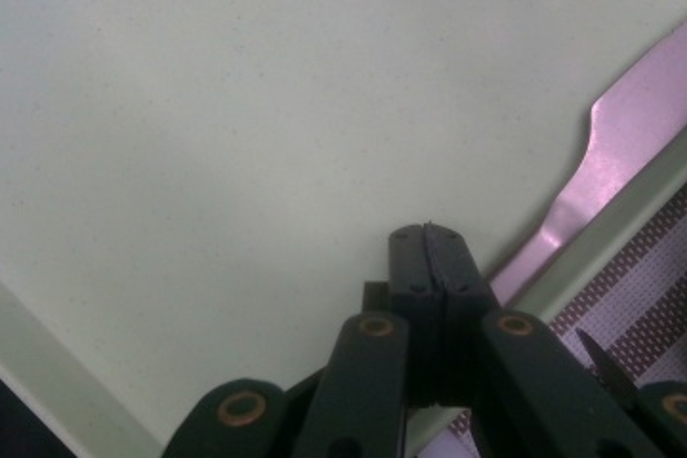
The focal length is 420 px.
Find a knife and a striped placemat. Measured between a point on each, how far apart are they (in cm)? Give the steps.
Knife: at (684, 71), depth ≈ 10.8 cm
Striped placemat: at (657, 308), depth ≈ 11.2 cm
Offset in the image plane ≈ 6.3 cm
Depth offset = 11.2 − 10.8 = 0.4 cm
Straight-line distance = √(offset in the image plane² + depth offset²) = √(6.3² + 0.4²) = 6.3 cm
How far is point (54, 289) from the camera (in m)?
0.12
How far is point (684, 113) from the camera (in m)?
0.11
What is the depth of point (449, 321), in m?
0.07
